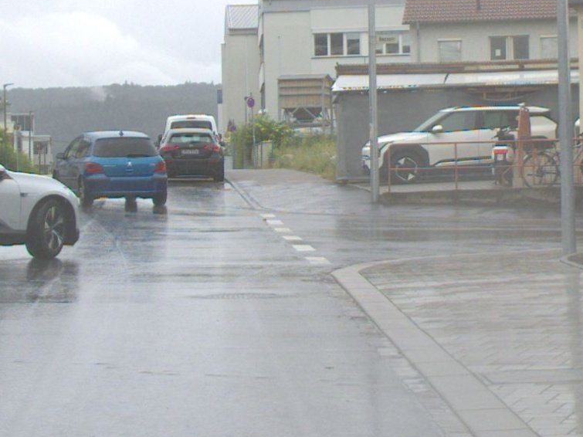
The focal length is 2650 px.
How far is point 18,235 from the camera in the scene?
3230cm

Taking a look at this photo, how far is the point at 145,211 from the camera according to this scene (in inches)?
2056

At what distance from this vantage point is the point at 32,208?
3244 centimetres

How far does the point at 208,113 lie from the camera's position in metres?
77.0

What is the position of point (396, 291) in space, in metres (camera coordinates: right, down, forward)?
(0.98, 0.68, 24.80)

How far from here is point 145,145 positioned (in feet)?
172

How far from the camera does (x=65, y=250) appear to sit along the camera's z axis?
108 ft

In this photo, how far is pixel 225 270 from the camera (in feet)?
232

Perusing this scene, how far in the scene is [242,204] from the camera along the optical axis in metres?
70.6

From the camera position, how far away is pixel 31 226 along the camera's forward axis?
3249 cm
